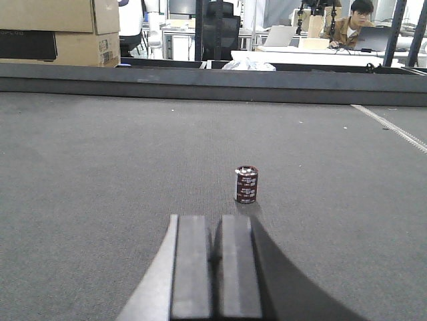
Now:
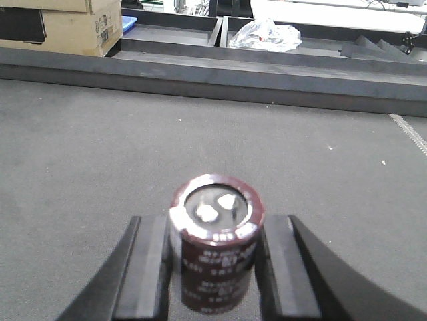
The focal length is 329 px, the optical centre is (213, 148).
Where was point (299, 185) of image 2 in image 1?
[275, 140]
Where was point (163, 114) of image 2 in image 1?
[158, 107]
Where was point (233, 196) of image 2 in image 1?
moved
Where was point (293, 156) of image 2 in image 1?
[270, 126]
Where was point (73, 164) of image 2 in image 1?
[84, 133]
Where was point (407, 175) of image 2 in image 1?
[367, 134]
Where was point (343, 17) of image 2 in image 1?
[312, 58]
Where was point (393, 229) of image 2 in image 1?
[354, 159]
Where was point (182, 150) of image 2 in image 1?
[176, 125]
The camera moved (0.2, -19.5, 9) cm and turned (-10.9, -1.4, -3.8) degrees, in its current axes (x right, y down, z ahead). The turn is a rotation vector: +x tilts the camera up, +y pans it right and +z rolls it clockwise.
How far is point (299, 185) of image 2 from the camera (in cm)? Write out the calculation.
Same point in image 1: (275, 140)
Lens distortion: small
With the camera's turn undone = (275, 140) rotated by (10.9, 1.4, 3.8) degrees = (287, 81)
Parallax in y = 81 - 185 = -104 px
Pixels from centre = 81 - 148 = -67 px
Depth = (focal length * move down - pixels from centre * move ahead) / parallax = (329 * (-19.5) - (-67) * 9) / (-104) = (-6415.5 - (-603)) / (-104) = -5812.5 / (-104) = 55.9 cm
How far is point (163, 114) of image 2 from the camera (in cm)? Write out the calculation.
Same point in image 1: (158, 107)
Lens distortion: small
With the camera's turn undone = (158, 107) rotated by (10.9, 1.4, 3.8) degrees = (169, 38)
Parallax in y = 38 - 114 = -76 px
Pixels from centre = 38 - 148 = -110 px
Depth = (focal length * move down - pixels from centre * move ahead) / parallax = (329 * (-19.5) - (-110) * 9) / (-76) = (-6415.5 - (-990)) / (-76) = -5425.5 / (-76) = 71.4 cm
